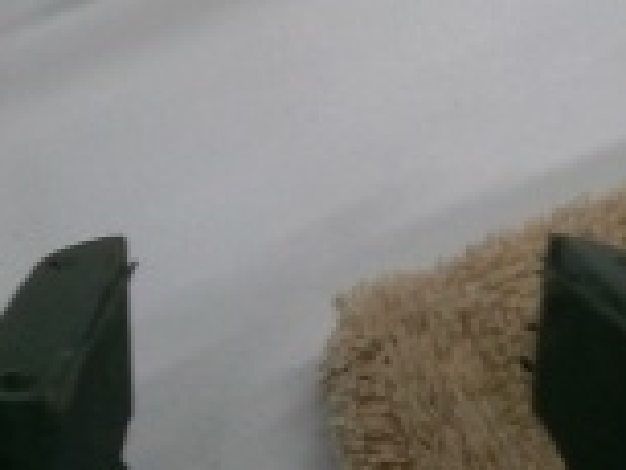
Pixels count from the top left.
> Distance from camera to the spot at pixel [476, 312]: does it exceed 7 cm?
Yes
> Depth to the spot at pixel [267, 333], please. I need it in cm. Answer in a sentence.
The camera sees the spot at pixel [267, 333] at a depth of 14.0 cm.
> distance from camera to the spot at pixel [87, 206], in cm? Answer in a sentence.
The distance between the lens and the spot at pixel [87, 206] is 14.5 cm.
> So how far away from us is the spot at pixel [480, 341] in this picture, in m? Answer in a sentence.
Seen from the camera, the spot at pixel [480, 341] lies at a depth of 0.118 m.
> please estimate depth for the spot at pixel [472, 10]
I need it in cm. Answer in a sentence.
Relative to the camera, the spot at pixel [472, 10] sits at a depth of 17.5 cm.
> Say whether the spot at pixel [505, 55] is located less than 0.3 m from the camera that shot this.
Yes
